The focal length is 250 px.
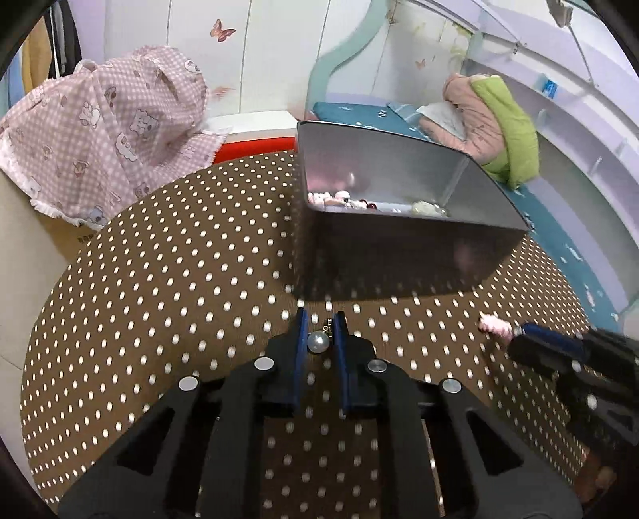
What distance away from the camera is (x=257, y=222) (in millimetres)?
172

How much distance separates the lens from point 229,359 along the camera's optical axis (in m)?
0.11

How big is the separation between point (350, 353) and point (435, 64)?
1.90 metres

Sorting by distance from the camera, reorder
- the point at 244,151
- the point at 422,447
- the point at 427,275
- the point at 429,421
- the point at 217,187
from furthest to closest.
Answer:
the point at 244,151
the point at 217,187
the point at 427,275
the point at 429,421
the point at 422,447

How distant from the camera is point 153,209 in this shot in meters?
0.17

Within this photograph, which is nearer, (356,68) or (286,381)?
(286,381)

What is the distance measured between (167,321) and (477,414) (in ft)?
0.48

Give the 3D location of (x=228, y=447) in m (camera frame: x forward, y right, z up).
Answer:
(0.042, -0.021, -0.045)

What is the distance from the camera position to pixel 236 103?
42.13 inches

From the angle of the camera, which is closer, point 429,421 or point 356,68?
point 429,421

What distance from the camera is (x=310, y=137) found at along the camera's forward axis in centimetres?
14.4

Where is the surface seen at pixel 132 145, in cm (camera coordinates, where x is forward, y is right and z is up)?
(48.3, -52.5, 31.5)

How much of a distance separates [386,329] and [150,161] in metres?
0.87

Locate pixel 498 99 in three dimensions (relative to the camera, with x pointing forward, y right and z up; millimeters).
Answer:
(791, 908, 800)

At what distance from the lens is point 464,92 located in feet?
2.90

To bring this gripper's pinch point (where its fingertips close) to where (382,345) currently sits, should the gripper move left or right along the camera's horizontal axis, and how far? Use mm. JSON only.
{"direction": "right", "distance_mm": 35}

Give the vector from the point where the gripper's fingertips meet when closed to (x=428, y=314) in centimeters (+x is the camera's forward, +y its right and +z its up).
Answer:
(1.4, 7.1, -0.2)

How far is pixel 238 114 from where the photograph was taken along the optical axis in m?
1.10

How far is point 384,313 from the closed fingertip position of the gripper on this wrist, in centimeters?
4.0

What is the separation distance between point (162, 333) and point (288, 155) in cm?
20.3

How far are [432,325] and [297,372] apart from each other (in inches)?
3.95

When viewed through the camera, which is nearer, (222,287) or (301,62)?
(222,287)

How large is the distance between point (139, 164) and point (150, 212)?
526 mm

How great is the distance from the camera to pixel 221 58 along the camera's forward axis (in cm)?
83.5

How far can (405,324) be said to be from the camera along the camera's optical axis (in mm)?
136

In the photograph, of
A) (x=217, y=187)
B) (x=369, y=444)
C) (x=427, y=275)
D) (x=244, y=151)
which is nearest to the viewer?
(x=369, y=444)

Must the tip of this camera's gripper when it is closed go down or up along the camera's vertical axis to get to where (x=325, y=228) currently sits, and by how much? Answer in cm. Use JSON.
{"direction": "up", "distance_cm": 4.5}
